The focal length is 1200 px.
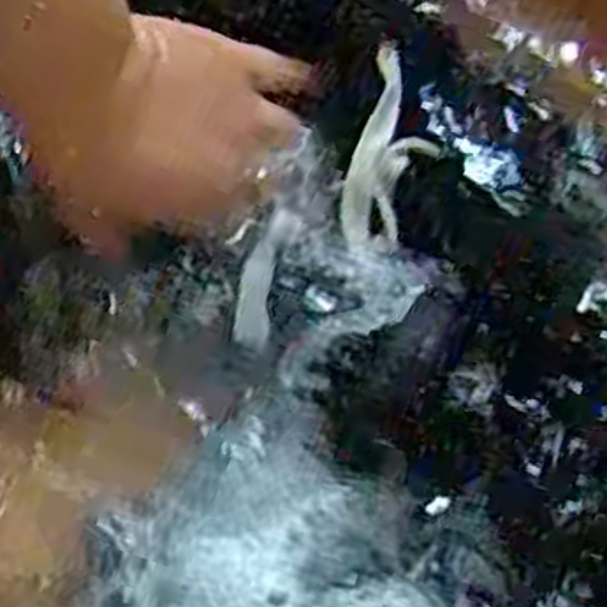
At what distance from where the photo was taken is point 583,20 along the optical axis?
0.513 meters

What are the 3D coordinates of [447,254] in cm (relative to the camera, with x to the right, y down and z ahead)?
(5.5, -1.9, 46.6)

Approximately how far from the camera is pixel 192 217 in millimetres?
463

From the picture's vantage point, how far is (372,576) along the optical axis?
41.8 centimetres

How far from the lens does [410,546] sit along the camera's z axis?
1.404 feet

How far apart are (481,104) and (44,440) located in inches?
8.83

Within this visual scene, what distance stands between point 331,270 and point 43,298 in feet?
0.365

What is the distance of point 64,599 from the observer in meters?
0.414

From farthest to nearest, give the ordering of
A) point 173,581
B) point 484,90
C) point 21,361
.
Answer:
point 484,90 > point 21,361 > point 173,581

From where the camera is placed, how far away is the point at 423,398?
1.447ft

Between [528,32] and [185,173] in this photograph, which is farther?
[528,32]

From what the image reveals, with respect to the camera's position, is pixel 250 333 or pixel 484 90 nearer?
pixel 250 333

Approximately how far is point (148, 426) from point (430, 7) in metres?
0.223

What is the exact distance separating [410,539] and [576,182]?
0.161 metres

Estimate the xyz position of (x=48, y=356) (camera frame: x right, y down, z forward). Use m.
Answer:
(-0.097, 0.020, 0.452)

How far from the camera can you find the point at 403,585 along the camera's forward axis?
1.382ft

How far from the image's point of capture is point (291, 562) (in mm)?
414

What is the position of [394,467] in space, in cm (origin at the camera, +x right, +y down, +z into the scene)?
(3.3, 5.9, 43.6)

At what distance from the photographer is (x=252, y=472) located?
0.426m

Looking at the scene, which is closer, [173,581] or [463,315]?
[173,581]

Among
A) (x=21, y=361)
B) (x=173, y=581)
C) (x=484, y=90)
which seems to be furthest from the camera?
(x=484, y=90)

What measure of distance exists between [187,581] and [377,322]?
11.6 cm

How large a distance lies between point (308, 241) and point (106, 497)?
0.122m
